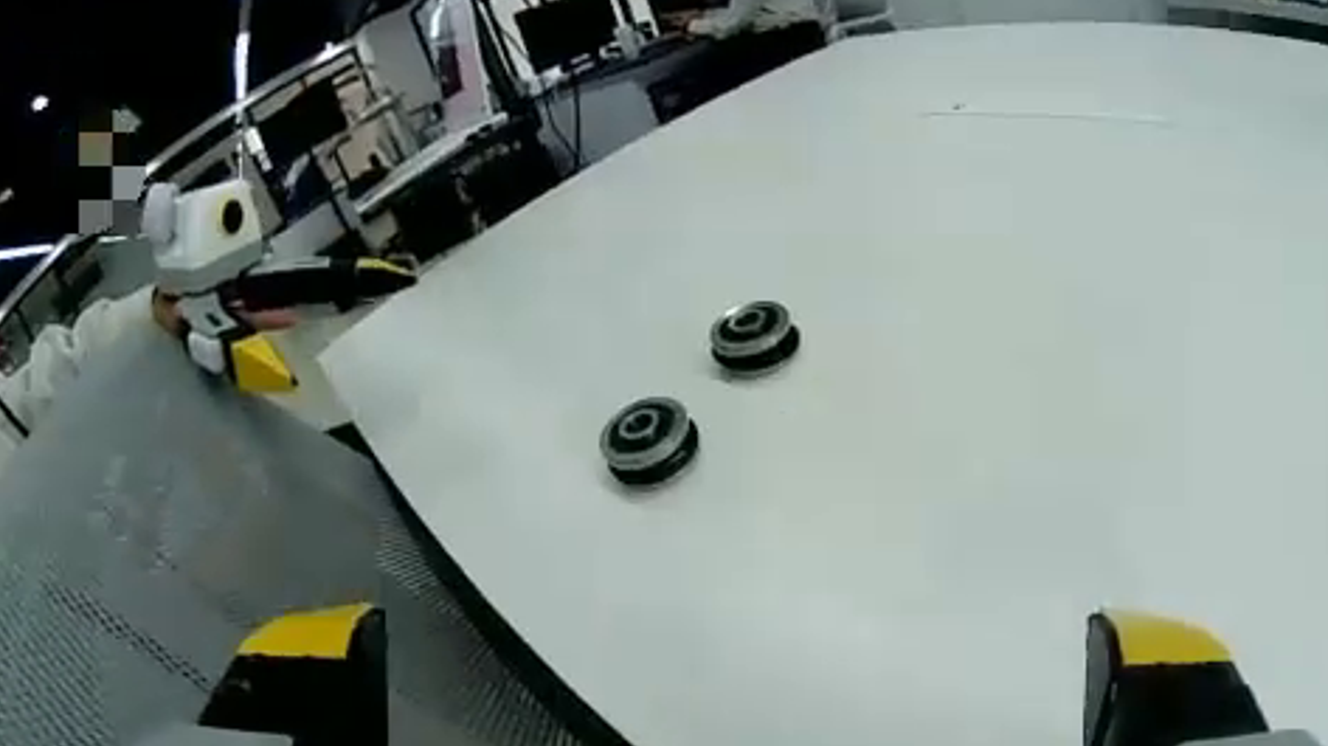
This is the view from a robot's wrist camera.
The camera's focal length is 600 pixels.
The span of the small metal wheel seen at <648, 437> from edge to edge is 0.04 meters.
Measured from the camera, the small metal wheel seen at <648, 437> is 0.25 meters away.
